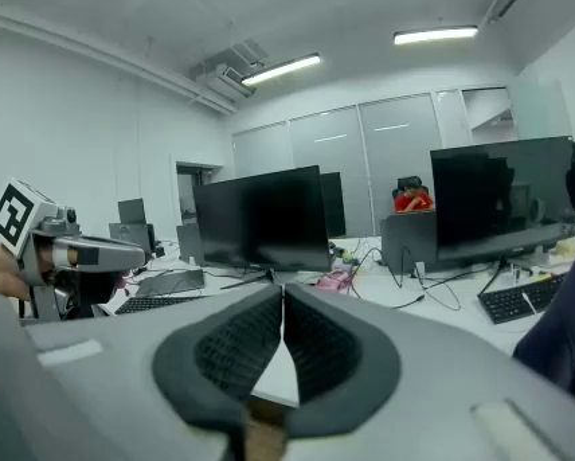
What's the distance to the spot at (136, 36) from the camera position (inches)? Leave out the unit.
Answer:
61.2
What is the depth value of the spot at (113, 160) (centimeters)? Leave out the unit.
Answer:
186.5
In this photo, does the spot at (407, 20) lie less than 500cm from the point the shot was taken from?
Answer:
yes
